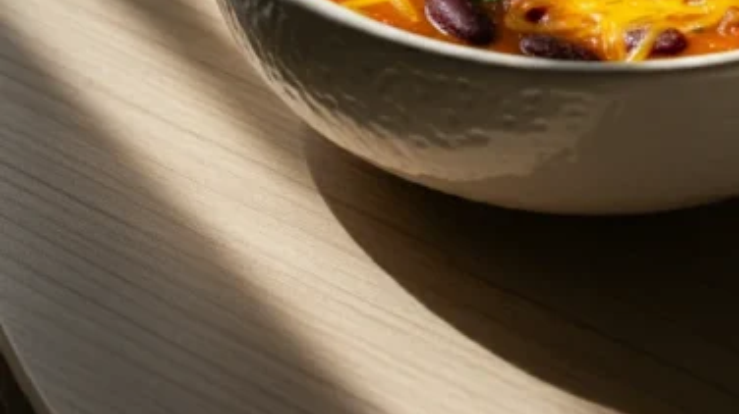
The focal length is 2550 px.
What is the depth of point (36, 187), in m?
0.543
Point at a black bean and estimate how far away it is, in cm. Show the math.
Location: (555, 48)
Endpoints: (519, 44), (596, 55)
Size in the image = √((596 − 519)² + (55 − 44)²) = 78 px
Real size ≈ 1.6 cm
Distance from the camera = focal length × real size ÷ size in the image = 2550 × 1.6 ÷ 78 = 52.3 cm
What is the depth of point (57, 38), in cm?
59.1
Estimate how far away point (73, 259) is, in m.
0.523
